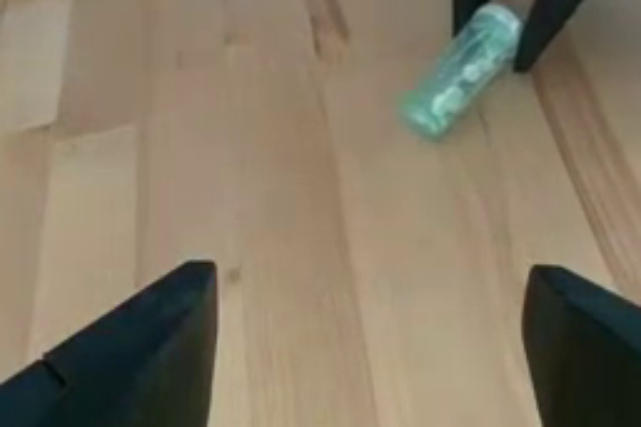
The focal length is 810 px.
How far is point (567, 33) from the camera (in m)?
0.383
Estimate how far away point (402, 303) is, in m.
0.314
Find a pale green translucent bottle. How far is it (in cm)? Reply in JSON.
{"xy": [480, 56], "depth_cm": 35.5}
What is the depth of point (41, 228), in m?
0.382
